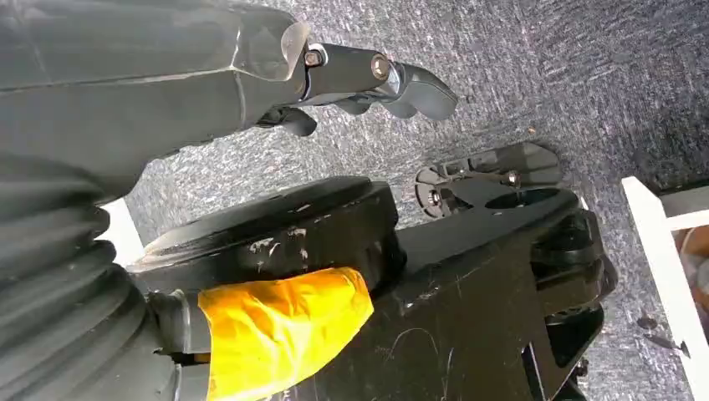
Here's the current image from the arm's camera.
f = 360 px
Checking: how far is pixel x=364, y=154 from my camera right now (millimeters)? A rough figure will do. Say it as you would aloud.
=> four hundred thirty-one millimetres
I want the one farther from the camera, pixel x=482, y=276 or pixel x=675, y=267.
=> pixel x=675, y=267
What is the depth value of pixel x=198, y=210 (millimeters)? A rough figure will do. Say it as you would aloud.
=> six hundred forty-seven millimetres
